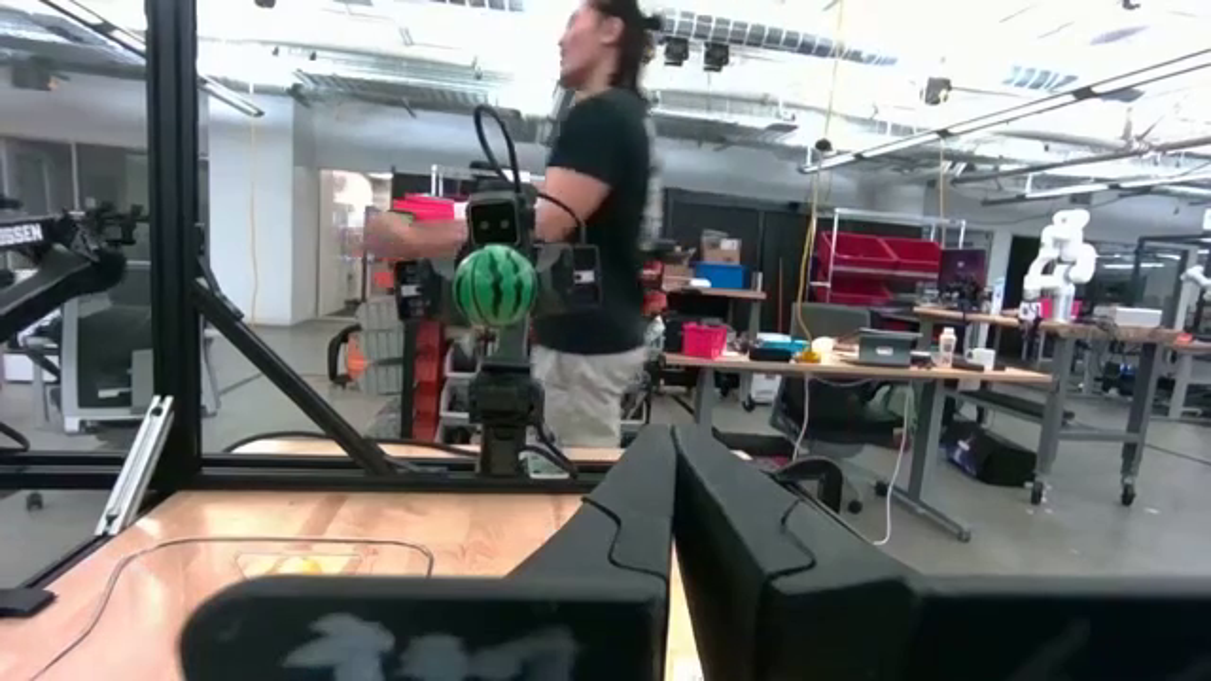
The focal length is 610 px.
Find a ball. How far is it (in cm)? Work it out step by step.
Position in the image: (494, 275)
Edge pixels: (453, 285), (536, 285)
Span in pixels = 536 - 453 = 83 px
Physical span: about 6.1 cm
Depth = focal length * physical span / span in pixels = 610 * 6.1 / 83 = 44.8 cm
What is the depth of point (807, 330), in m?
3.42
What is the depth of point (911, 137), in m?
5.06
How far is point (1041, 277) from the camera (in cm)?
355.1
